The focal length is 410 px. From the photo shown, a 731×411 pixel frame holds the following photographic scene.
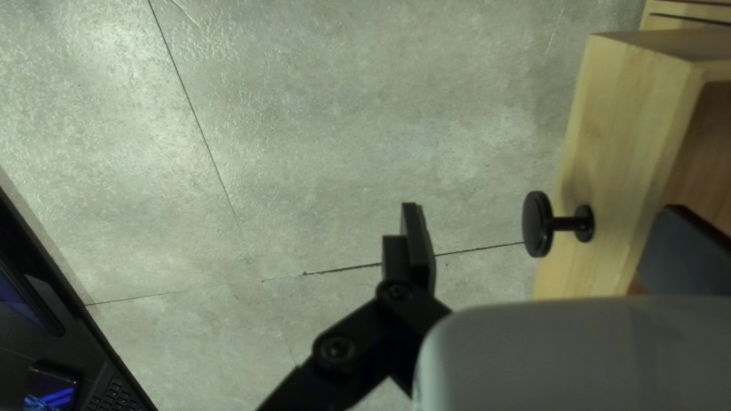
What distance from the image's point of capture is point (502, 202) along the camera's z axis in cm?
31.7

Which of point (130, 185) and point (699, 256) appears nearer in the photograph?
point (699, 256)

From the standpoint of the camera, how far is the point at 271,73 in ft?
0.889

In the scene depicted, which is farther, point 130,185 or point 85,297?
point 85,297

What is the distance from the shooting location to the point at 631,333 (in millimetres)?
73

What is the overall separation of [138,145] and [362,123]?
0.542 feet

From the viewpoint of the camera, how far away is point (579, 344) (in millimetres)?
72

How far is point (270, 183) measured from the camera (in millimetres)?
311

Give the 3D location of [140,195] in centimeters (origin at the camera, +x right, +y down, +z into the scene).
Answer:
(-17.6, -0.9, 31.7)

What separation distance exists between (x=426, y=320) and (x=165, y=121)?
0.862 ft

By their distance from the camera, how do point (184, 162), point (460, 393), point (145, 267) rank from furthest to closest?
point (145, 267) > point (184, 162) > point (460, 393)

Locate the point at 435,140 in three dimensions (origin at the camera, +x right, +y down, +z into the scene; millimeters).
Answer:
(51, -48, 293)

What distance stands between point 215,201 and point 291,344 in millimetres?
165

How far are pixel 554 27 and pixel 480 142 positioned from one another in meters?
0.085

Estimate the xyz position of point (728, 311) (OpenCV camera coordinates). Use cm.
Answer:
(7.0, 2.0, 7.8)

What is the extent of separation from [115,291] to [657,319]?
1.335 ft

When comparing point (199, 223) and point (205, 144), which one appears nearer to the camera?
point (205, 144)

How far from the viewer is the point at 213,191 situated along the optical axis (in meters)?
0.315

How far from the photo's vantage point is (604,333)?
7.4 centimetres

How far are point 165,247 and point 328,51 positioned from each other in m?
0.213

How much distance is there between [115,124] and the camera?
290mm

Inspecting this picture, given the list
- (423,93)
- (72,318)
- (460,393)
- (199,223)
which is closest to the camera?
(460,393)

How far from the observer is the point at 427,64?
26.7cm
